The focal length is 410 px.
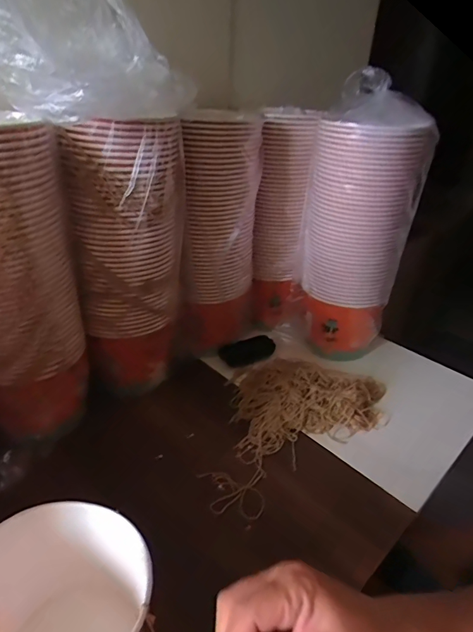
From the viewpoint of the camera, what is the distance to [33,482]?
574mm

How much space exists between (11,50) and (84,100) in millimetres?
77

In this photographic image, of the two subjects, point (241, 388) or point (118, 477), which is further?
point (241, 388)

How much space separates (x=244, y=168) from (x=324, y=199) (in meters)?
0.176

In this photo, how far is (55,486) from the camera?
58.0cm

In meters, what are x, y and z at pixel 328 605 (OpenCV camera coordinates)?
(0.056, 0.176, 0.249)

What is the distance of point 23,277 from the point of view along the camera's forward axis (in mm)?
480

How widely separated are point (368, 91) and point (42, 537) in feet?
2.661

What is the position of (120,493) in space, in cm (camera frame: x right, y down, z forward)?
(-16.7, 25.6, 59.1)

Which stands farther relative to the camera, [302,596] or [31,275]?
[31,275]

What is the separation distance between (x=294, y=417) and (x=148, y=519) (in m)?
0.268

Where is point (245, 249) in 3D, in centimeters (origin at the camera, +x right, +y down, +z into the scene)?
(1.5, -11.7, 72.4)

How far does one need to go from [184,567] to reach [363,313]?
517 mm

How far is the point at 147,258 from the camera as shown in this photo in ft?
1.924

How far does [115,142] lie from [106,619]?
0.508 m

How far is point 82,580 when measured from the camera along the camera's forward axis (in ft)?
1.300

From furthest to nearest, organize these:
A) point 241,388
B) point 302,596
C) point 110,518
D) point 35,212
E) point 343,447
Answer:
point 241,388 → point 343,447 → point 35,212 → point 110,518 → point 302,596

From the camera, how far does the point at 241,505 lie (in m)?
0.546

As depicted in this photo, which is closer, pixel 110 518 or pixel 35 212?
pixel 110 518

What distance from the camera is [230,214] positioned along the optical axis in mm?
676

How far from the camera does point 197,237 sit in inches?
26.12

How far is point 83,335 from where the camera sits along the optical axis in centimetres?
60.2

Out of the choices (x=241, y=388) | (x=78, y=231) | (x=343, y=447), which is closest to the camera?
(x=78, y=231)
